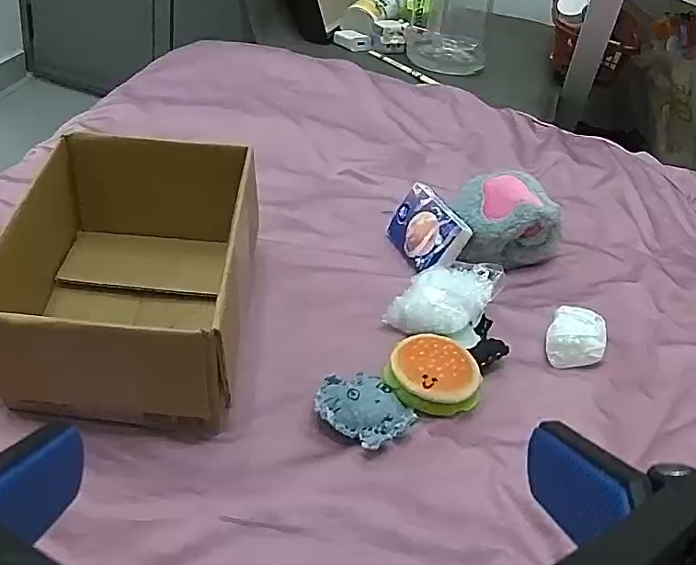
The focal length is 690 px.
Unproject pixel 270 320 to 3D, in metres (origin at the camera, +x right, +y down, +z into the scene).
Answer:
(-0.056, 0.028, 0.497)

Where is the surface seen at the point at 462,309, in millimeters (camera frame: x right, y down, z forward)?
(78, 18, 463)

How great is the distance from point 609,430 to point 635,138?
3.006ft

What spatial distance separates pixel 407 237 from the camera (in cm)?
56.5

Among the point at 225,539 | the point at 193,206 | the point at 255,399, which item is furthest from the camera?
the point at 193,206

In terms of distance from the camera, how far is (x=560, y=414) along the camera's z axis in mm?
440

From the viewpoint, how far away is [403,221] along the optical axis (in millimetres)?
574

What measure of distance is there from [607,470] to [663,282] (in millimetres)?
513

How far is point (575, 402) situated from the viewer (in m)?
0.449

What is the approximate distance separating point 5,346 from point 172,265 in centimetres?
17.9

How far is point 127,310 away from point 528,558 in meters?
0.322

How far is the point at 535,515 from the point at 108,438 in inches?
10.40

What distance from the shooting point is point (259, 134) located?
68.2cm

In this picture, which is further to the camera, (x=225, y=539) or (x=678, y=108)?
(x=678, y=108)

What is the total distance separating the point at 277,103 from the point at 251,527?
497 millimetres

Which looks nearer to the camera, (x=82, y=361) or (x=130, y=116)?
(x=82, y=361)

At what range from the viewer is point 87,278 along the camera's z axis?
19.64 inches

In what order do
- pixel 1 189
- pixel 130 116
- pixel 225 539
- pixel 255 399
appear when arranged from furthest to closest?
pixel 130 116, pixel 1 189, pixel 255 399, pixel 225 539

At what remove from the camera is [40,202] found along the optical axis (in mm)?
450

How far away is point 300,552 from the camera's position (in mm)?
352

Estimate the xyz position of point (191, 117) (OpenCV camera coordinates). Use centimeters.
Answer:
(-16.4, -17.5, 69.5)

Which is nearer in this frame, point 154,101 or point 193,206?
point 193,206

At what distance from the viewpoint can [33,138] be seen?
4.862 feet
